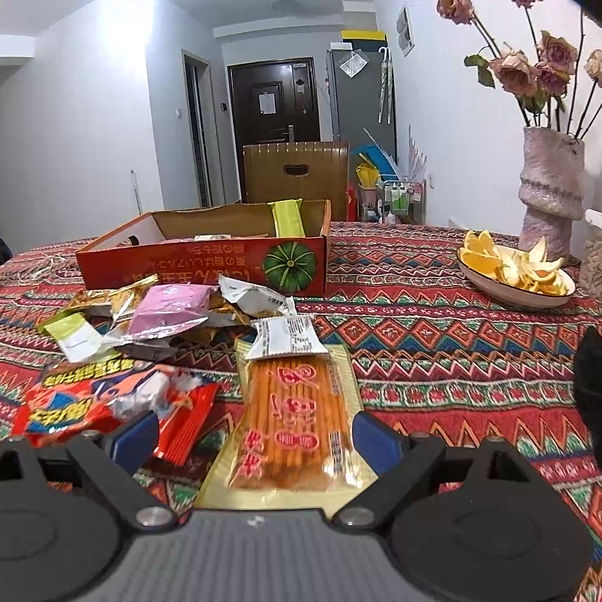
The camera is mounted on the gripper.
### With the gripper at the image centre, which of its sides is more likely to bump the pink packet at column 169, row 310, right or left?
Left

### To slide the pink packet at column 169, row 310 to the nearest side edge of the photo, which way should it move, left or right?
Left

